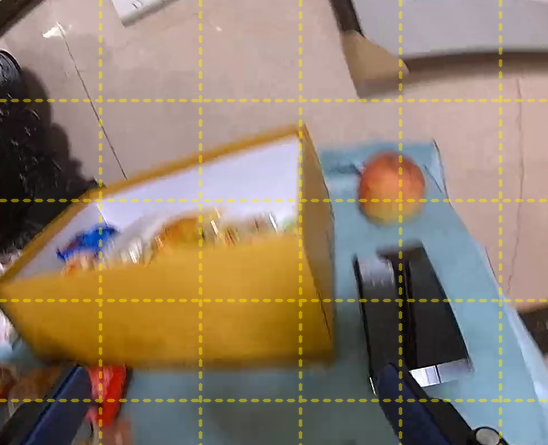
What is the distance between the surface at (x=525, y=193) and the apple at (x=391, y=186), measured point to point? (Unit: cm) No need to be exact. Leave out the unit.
49
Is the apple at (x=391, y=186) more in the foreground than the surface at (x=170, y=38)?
yes
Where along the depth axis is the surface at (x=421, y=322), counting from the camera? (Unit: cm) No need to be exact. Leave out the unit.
24
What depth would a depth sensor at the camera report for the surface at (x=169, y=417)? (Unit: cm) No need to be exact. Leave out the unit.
23
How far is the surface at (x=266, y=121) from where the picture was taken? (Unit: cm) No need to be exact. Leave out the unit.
60
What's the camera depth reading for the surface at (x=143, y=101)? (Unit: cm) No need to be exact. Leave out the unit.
59
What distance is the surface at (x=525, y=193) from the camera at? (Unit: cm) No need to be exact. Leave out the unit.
60
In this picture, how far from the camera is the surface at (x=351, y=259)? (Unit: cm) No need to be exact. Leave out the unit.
35
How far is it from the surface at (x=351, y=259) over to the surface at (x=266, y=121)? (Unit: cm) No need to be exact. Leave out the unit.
34
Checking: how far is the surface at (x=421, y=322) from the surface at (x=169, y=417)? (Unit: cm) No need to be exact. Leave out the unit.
21
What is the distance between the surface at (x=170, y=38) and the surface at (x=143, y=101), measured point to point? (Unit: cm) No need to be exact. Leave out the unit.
13
